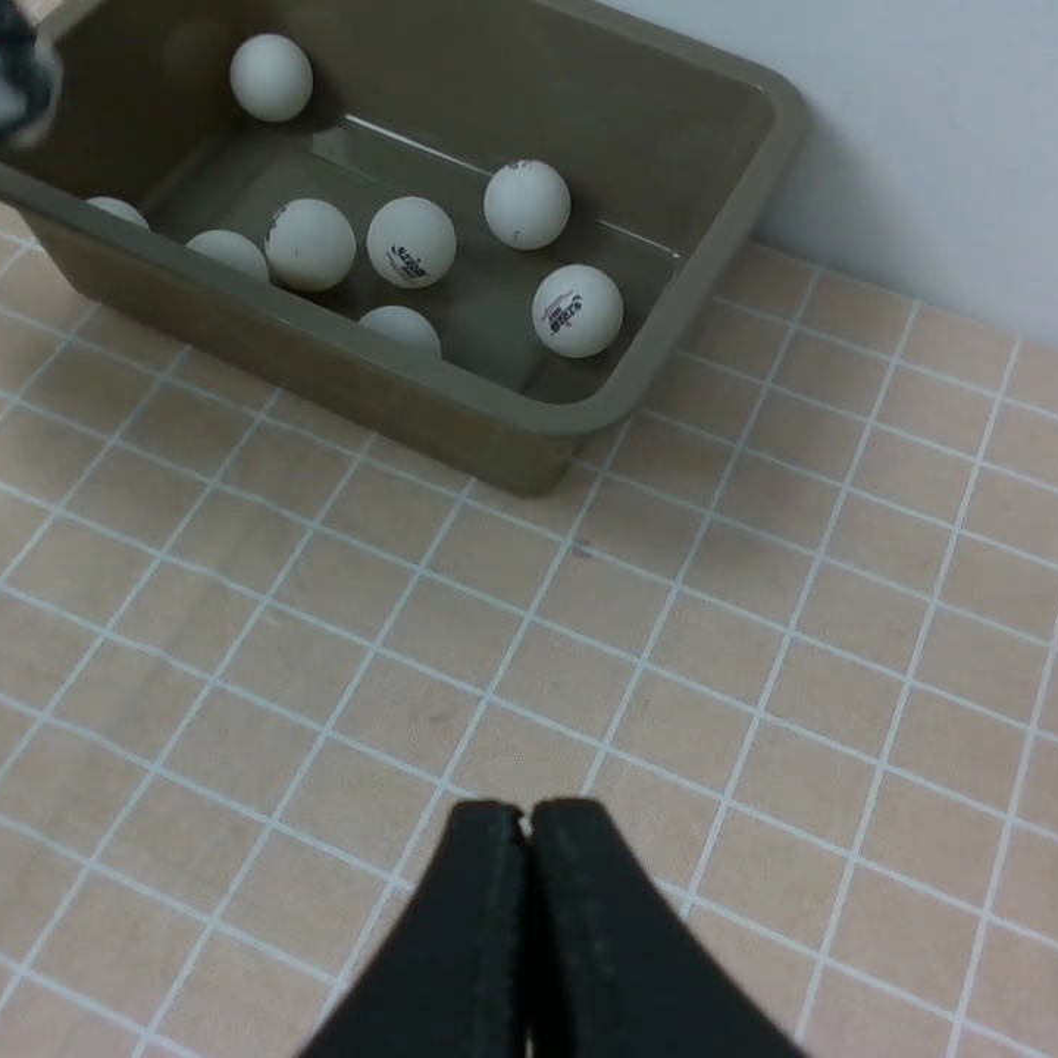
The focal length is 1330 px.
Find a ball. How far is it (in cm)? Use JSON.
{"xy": [575, 303], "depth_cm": 56.5}
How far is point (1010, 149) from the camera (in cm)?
55.4
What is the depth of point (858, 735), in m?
0.503
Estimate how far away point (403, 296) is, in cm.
60.8
